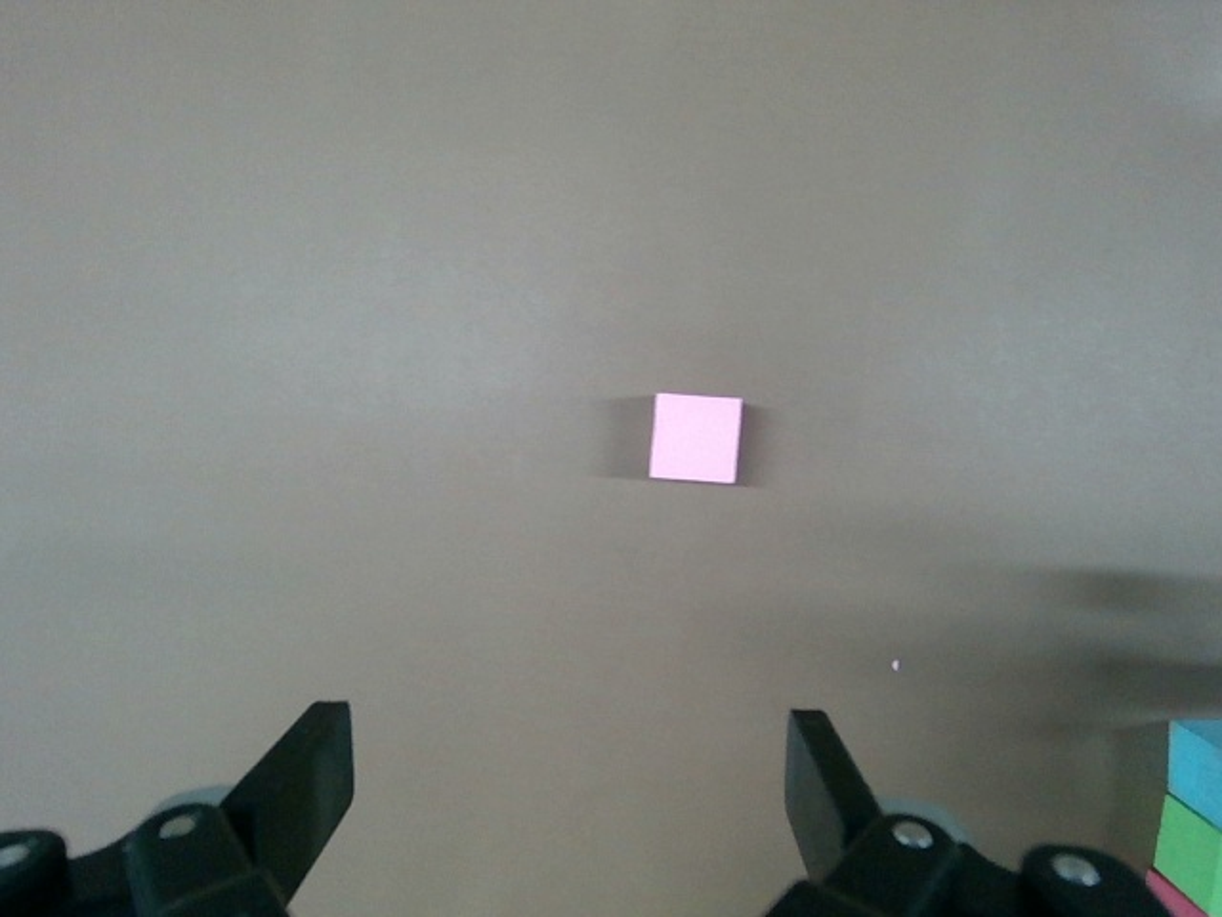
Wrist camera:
the pale pink block at <697, 428> aperture needed: 5.9 cm
3D distance between the green block at <1190, 841> and the blue block at <1194, 768>: 5.5 cm
the pale pink block at <697, 428> camera range: 52.5 cm
